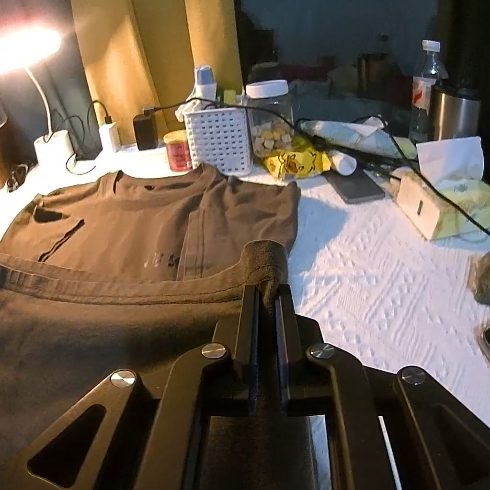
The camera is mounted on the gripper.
If the jar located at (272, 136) and the phone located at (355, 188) traded places, would the jar end up to the left or right of the phone? right
After a horizontal flip of the picture, which one should I tell a viewer is the leftmost, the phone or the jar? the phone
